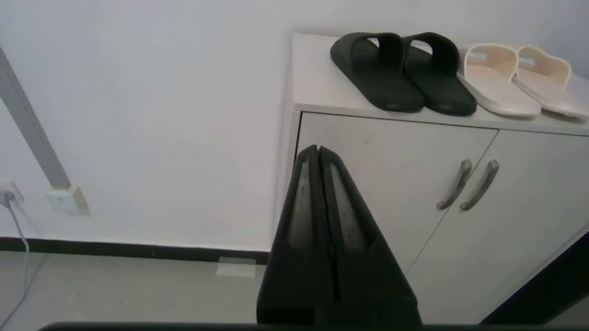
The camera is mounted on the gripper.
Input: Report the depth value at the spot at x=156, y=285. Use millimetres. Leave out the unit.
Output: 792
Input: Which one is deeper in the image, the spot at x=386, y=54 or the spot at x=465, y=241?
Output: spot at x=465, y=241
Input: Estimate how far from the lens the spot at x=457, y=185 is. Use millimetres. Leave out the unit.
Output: 358
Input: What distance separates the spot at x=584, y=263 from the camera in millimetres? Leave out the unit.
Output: 568
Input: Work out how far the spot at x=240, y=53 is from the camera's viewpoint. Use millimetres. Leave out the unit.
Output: 507
